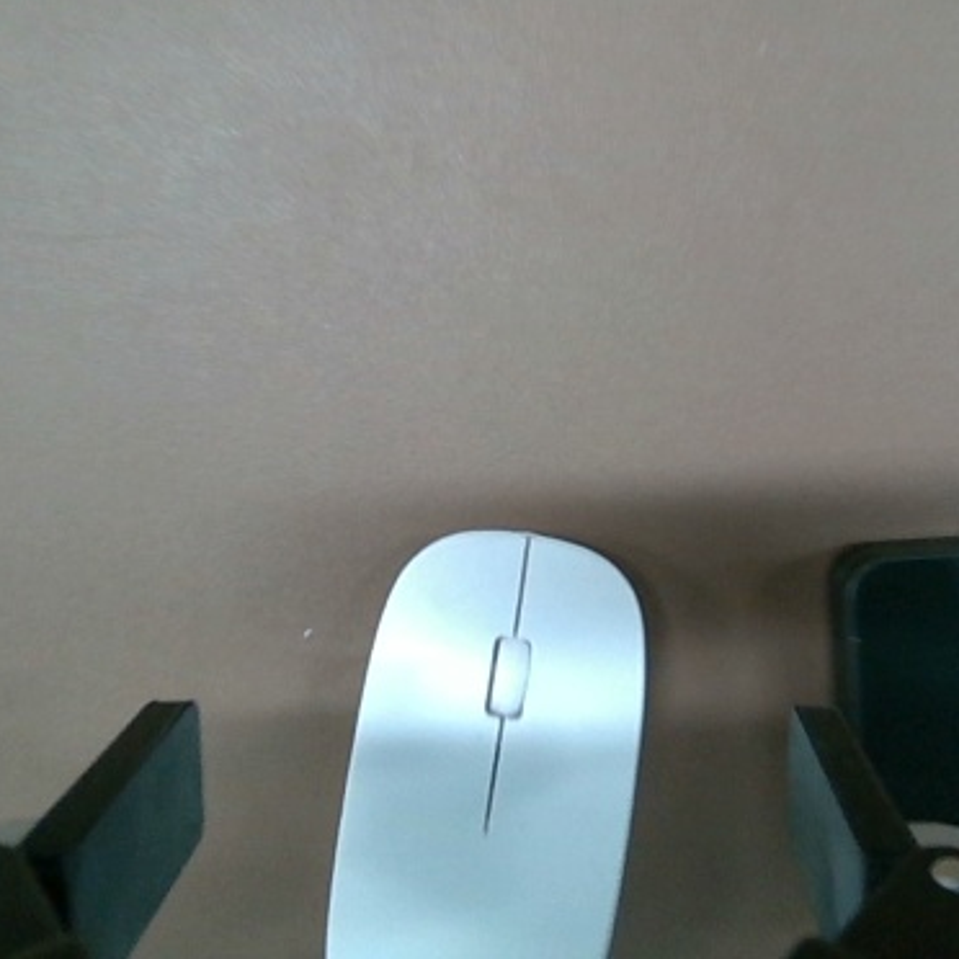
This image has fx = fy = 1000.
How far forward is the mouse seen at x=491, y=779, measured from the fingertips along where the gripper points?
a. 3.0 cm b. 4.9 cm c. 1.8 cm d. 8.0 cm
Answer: a. 3.0 cm
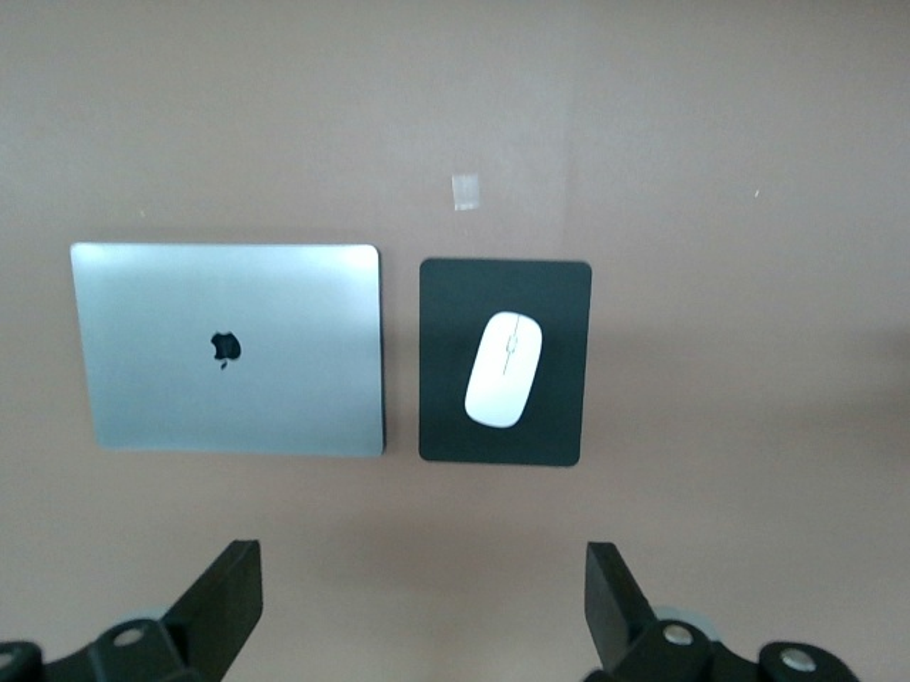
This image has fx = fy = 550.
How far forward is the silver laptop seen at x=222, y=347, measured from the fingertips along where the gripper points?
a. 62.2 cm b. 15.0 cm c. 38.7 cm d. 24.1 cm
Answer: c. 38.7 cm
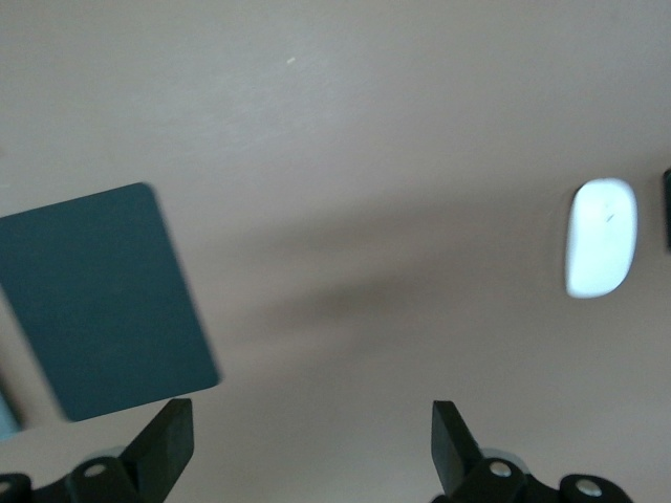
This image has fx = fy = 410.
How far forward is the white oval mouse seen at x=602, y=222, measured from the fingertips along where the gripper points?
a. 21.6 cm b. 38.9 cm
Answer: a. 21.6 cm
